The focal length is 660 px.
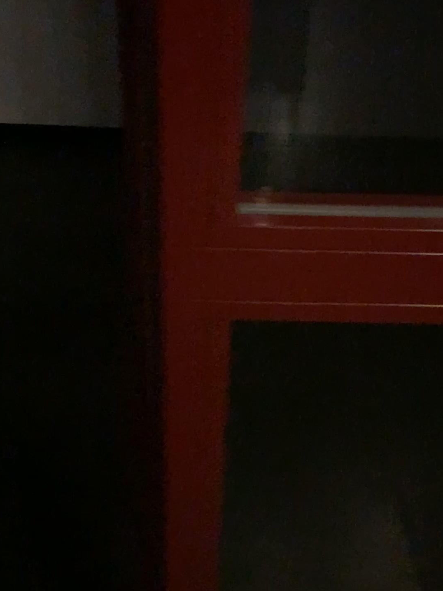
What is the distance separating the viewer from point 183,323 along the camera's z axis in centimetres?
55

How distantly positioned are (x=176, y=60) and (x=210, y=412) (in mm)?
324

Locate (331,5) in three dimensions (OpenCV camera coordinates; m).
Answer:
(0.50, -1.32, 2.91)

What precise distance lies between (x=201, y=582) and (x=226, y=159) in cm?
52

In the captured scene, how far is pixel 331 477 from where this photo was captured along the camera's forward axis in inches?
66.2

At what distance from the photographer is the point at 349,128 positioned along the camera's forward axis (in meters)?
3.24

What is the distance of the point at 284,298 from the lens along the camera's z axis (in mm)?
535

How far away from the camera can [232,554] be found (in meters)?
1.50

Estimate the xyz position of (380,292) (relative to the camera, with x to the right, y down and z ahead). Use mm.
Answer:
(130, -3, 534)

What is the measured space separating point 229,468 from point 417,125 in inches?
87.6

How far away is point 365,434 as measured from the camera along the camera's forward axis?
1.80 metres

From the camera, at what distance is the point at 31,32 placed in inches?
117

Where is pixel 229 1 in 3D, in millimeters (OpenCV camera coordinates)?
(5, -180, 393)

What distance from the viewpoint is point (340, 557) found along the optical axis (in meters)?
1.50

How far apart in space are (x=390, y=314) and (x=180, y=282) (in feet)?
0.58

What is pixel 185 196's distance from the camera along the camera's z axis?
1.57 ft
